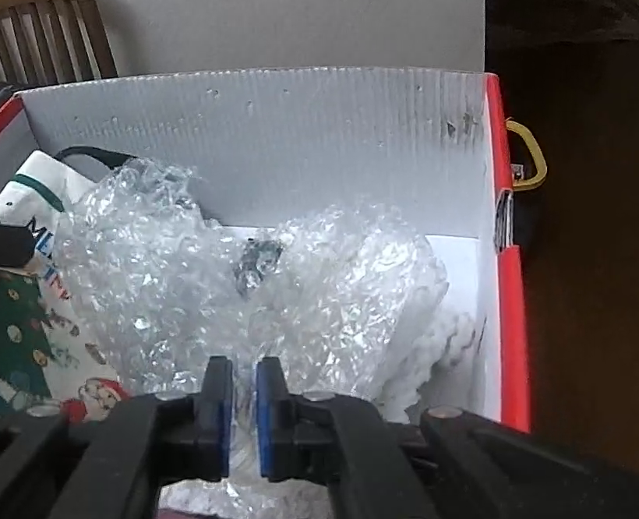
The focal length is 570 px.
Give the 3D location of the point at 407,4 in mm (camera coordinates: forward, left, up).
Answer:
(1050, -181, 491)

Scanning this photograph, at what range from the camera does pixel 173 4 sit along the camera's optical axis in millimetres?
1037

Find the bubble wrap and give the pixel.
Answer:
[259, 280]

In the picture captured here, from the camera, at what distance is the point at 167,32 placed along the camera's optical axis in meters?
1.079

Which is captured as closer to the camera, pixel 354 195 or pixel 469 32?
pixel 354 195

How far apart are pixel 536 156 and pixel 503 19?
53.91 inches

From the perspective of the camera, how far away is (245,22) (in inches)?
42.31

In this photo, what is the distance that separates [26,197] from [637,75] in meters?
2.181

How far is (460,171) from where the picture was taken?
0.990 ft

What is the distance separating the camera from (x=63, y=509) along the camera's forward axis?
0.058 meters

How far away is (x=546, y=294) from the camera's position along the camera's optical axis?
1.238 metres

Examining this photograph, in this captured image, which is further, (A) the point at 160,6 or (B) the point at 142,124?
(A) the point at 160,6

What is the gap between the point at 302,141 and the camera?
1.012ft

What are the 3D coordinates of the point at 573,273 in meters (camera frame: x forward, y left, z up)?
(1.269, -0.596, -0.037)

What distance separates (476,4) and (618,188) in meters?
0.721

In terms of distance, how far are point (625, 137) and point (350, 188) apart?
5.326ft

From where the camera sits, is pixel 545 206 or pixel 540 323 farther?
pixel 545 206

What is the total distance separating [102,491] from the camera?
0.210ft
